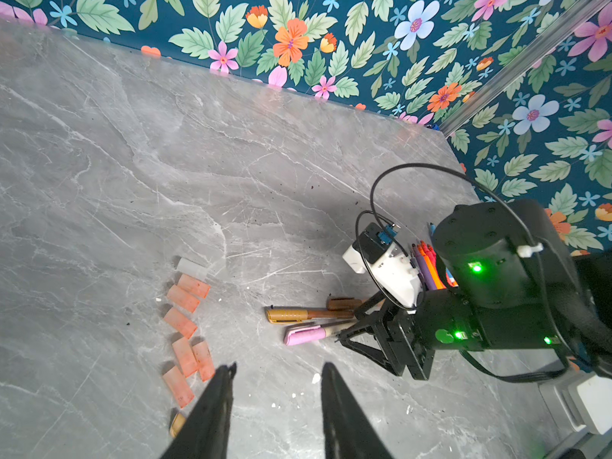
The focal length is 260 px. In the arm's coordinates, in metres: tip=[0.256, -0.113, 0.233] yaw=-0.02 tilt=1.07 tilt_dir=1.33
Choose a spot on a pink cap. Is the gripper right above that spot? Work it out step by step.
Pink cap: at (314, 333)
Going straight down, the gripper lands at: (195, 397)
Offset right in the image ≈ 0.140 m
Offset up in the image ≈ 0.067 m
Image right, in the arm's axes = (cos(yaw), sin(yaw)) = (cos(-0.02), sin(-0.02)) = (1.000, -0.020)
Image up, in the arm's axes = (-sin(yaw), cos(yaw)) = (0.020, 1.000)
Move = offset right × image right + offset up × image up = 0.140 × (1.000, -0.020) + 0.067 × (0.020, 1.000) = (0.141, 0.064) m
New position = tip + move = (0.256, -0.113) + (0.141, 0.064) = (0.397, -0.049) m
Distance to move = √(0.141² + 0.064²) = 0.155 m
Lined up (within 0.02 m)? 0.155 ≥ 0.02, so no
